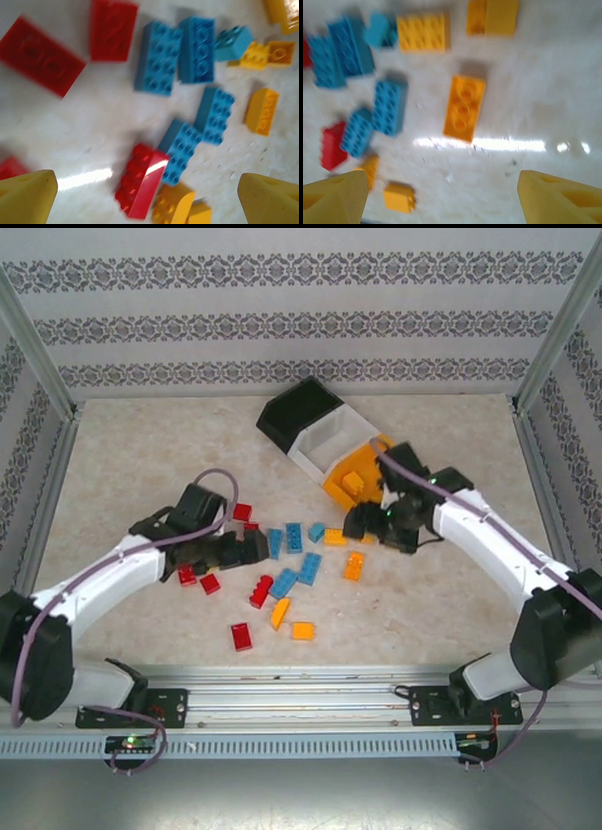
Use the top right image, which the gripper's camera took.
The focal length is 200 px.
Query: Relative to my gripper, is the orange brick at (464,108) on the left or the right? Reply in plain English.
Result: Right.
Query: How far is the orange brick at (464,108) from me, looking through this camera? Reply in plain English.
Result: It's 19.2 cm away.
